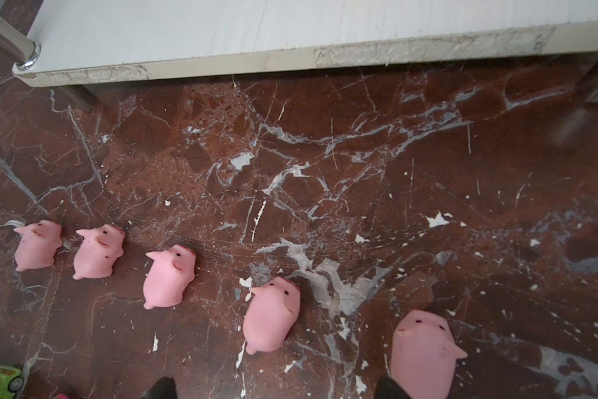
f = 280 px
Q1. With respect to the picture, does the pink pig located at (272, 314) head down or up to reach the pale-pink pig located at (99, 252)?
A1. Up.

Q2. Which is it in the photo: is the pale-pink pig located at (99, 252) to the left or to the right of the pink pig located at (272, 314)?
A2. Left.

